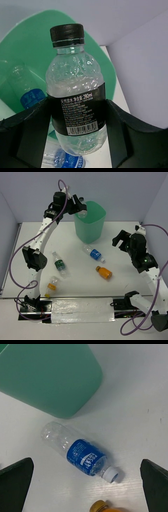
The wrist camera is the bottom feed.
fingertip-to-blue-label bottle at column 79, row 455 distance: 25.1 centimeters
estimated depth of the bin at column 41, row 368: 32.5 centimeters
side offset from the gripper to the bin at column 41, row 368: 8.6 centimeters left
